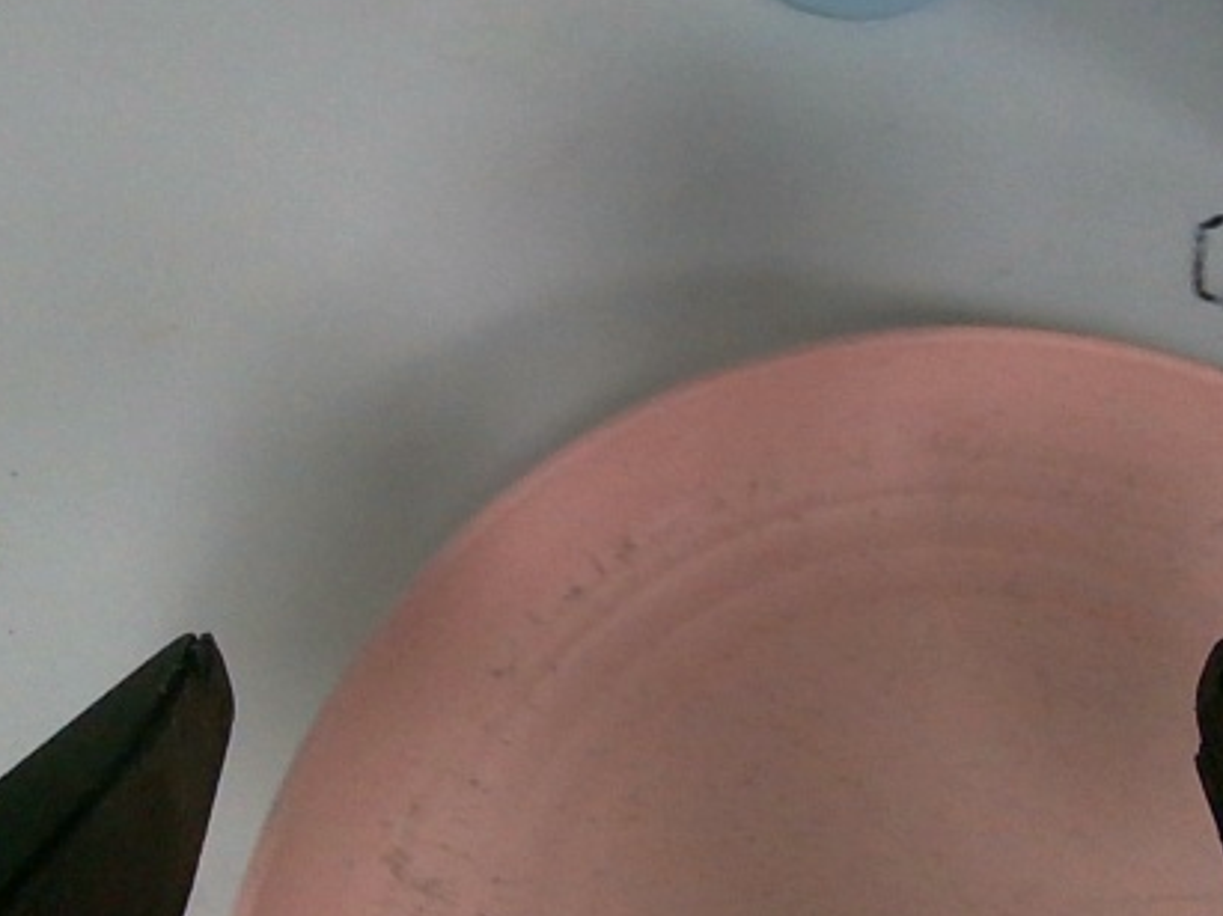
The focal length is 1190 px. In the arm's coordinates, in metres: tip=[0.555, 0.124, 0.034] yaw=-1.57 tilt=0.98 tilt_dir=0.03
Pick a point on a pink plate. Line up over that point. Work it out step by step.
Pink plate: at (754, 765)
Where the gripper would land: (640, 801)
Error right in the image ≈ 0.018 m
Error up in the image ≈ 0.005 m
Image right, in the arm's axes = (cos(yaw), sin(yaw)) = (cos(-1.57), sin(-1.57)) = (0.001, -1.000)
Image up, in the arm's axes = (-sin(yaw), cos(yaw)) = (1.000, 0.001)
Move = error right × image right + error up × image up = 0.018 × (0.001, -1.000) + 0.005 × (1.000, 0.001) = (0.005, -0.018) m
Goal = tip + move = (0.555, 0.124) + (0.005, -0.018) = (0.560, 0.106) m
Length of the move = √(0.005² + (-0.018)²) = 0.019 m
Lined up to begin with (within 0.02 m)? 0.019 < 0.02, so yes
